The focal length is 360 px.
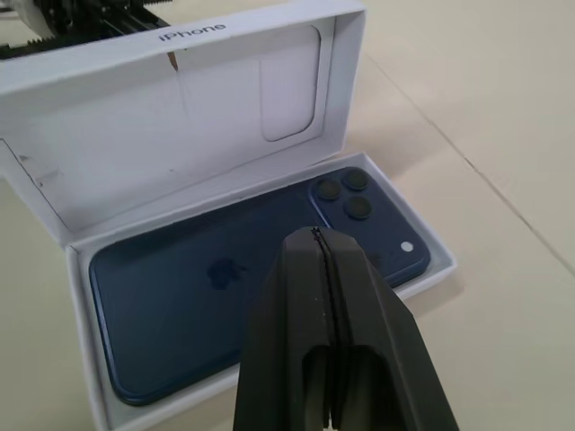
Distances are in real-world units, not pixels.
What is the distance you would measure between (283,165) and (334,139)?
0.042 m

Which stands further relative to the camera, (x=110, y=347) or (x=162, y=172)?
(x=162, y=172)

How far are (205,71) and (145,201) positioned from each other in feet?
0.262

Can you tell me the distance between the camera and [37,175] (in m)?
0.158

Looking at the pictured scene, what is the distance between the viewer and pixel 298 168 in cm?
23.0

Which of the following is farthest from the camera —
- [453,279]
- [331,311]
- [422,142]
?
[422,142]

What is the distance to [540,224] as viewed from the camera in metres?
0.214

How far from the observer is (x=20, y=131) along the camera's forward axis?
14.5 centimetres

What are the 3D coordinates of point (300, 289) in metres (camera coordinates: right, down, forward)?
(0.003, 0.014, 0.066)

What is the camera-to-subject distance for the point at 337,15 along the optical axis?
7.44 inches

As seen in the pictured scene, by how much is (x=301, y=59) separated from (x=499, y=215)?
15.2 cm

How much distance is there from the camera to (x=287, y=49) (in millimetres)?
190

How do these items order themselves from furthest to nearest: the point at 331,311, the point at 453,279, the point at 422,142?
the point at 422,142 > the point at 453,279 > the point at 331,311

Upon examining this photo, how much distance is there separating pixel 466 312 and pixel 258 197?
0.124 metres

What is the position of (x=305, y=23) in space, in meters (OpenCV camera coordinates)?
(0.012, -0.100, 0.183)

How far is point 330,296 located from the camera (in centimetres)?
6.6

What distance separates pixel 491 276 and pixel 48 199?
0.230 meters

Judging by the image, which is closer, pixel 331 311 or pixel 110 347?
pixel 331 311

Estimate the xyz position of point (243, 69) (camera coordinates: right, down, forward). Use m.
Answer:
(-0.020, -0.076, 0.184)

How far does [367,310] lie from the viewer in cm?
6.3

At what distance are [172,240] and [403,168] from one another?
154 millimetres

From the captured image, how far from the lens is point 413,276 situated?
0.181 meters

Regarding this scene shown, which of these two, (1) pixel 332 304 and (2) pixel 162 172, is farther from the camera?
(2) pixel 162 172
